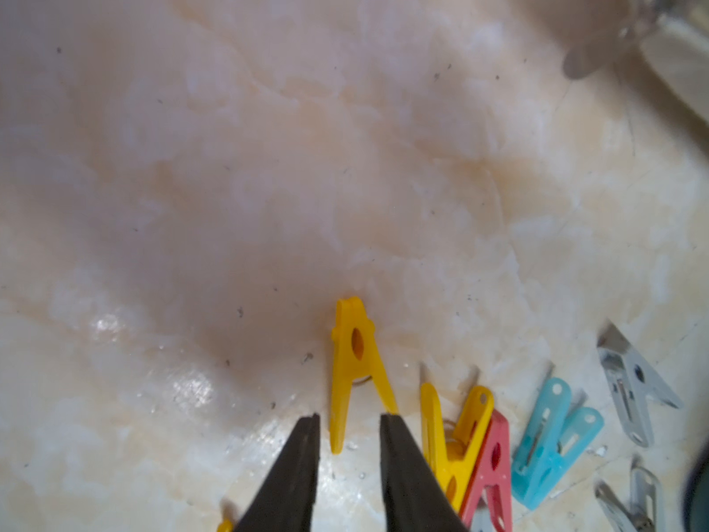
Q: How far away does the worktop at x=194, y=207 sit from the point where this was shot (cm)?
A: It's 10.6 cm away.
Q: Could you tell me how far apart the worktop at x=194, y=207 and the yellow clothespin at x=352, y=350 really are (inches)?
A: Approximately 3.1 in.
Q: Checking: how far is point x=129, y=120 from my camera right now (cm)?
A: It's roughly 9.9 cm from the lens.
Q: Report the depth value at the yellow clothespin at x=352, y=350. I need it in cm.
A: 12.0 cm, roughly.
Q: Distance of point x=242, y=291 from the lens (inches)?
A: That's 4.4 in.
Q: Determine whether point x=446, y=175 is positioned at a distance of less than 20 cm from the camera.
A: yes
